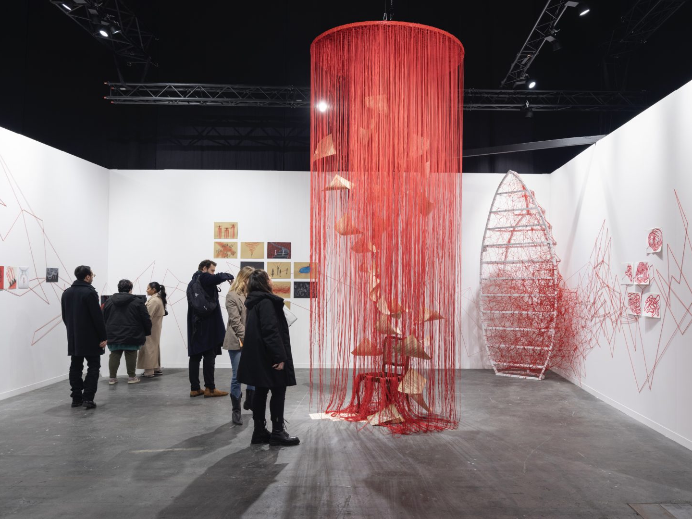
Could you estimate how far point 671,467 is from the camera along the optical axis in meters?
3.20

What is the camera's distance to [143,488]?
275 cm

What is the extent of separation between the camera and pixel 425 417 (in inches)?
161

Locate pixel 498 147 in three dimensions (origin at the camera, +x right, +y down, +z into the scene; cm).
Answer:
(177, -131, 599)

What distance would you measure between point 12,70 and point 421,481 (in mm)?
6118

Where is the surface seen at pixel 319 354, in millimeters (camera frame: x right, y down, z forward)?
(-192, 692, 3723)

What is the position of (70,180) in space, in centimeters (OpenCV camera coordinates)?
(-320, -92, 587)

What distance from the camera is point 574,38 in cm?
717

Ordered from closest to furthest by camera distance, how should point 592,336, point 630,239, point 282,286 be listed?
point 630,239, point 592,336, point 282,286

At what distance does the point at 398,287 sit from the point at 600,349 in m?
2.67

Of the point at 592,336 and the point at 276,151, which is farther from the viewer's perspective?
the point at 276,151

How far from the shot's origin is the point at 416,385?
391 cm

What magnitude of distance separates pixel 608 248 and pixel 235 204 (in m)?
4.42

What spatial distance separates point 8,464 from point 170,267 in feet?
12.4

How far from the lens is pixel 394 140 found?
373cm

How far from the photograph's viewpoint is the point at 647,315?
425cm

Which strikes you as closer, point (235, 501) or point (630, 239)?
point (235, 501)

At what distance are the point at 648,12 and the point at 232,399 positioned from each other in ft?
19.0

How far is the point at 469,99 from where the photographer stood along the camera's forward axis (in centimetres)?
710

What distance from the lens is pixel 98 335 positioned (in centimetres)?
443

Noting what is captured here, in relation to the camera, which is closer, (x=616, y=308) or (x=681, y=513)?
(x=681, y=513)

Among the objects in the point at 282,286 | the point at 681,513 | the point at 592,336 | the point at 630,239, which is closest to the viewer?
the point at 681,513

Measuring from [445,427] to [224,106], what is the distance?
5.48m
